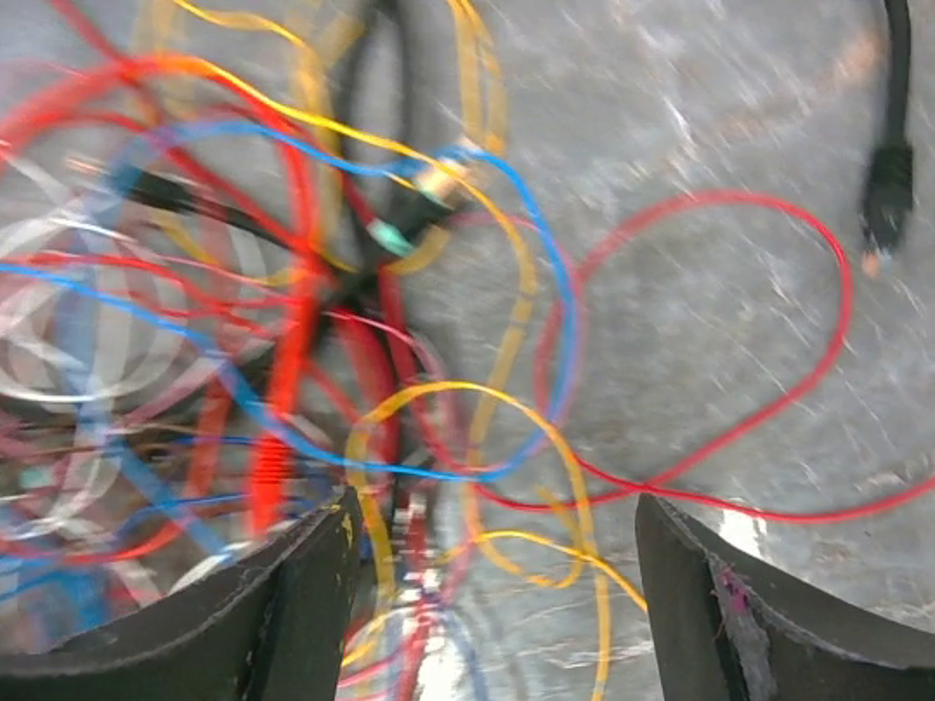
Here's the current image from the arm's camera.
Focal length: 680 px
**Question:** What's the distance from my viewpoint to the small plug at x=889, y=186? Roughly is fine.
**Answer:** In this image, the depth of the small plug at x=889, y=186 is roughly 21 centimetres.

